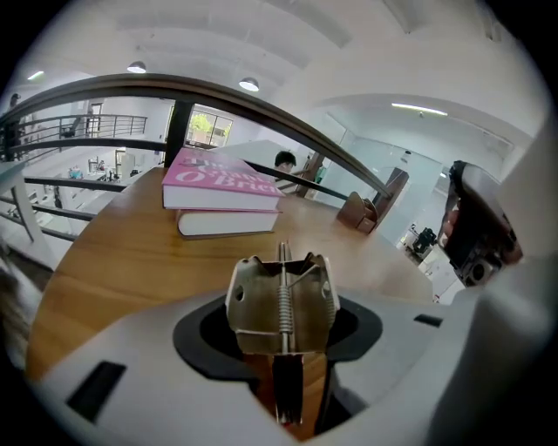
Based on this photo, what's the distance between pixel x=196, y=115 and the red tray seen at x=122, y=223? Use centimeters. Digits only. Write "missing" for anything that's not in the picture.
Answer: missing
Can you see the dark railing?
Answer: yes
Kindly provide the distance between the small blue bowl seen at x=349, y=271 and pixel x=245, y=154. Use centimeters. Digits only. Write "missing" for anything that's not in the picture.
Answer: missing
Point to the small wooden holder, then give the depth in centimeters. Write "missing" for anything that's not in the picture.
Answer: x=367, y=209, 49.1 cm
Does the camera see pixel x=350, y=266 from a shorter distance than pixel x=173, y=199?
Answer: no
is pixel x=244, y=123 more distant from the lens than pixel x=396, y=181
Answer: yes
